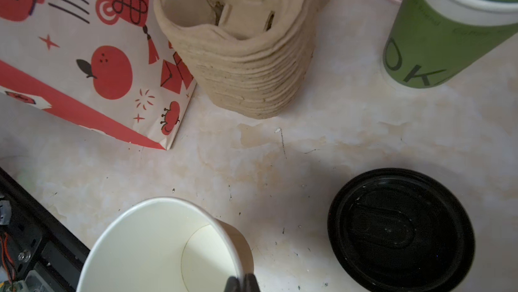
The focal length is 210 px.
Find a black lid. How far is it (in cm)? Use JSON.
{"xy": [401, 234], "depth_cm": 18.0}
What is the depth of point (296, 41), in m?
0.137
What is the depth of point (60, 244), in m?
0.294
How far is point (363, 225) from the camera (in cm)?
18.9
